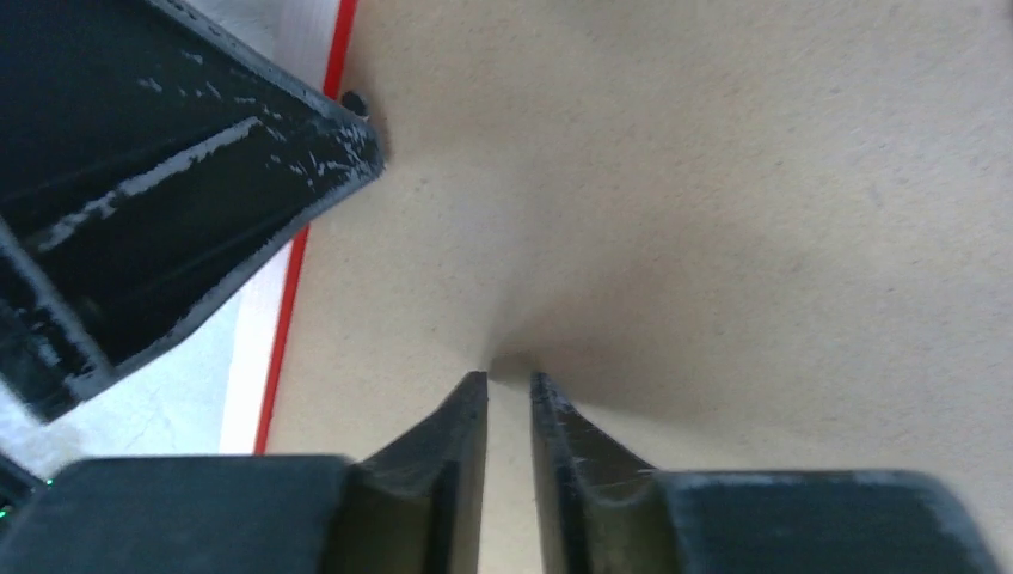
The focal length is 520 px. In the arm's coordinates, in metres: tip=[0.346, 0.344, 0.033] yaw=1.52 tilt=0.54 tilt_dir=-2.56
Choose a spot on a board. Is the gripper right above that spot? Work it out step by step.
Board: at (716, 179)
Spot straight below the gripper: (516, 376)
Error right in the image ≈ 0.047 m
Error up in the image ≈ 0.059 m
Image right, in the arm's axes = (cos(yaw), sin(yaw)) = (cos(1.52), sin(1.52)) = (0.051, 0.999)
Image up, in the arm's axes = (-sin(yaw), cos(yaw)) = (-0.999, 0.051)
Move = error right × image right + error up × image up = 0.047 × (0.051, 0.999) + 0.059 × (-0.999, 0.051) = (-0.057, 0.050) m
New position = tip + move = (0.346, 0.344) + (-0.057, 0.050) = (0.289, 0.394) m
Distance to move = √((-0.057)² + 0.050²) = 0.076 m
Lined up (within 0.02 m)? 0.076 ≥ 0.02, so no
